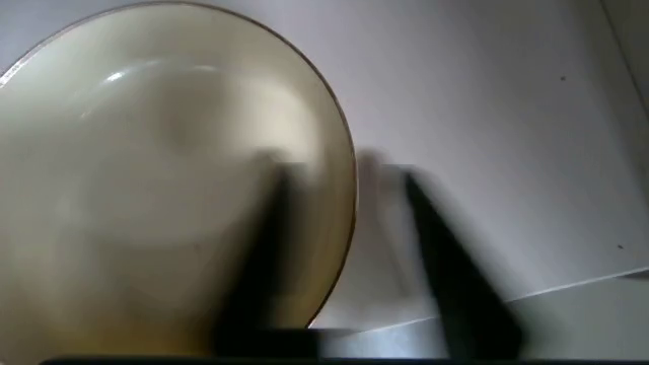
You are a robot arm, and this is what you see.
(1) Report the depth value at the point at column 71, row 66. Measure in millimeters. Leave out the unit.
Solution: 149
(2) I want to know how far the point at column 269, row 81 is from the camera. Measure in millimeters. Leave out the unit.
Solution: 154
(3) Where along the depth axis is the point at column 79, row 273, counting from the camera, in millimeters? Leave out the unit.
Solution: 148
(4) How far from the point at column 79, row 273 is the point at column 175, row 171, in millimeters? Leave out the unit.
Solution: 62
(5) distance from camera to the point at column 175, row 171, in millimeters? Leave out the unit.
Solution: 157
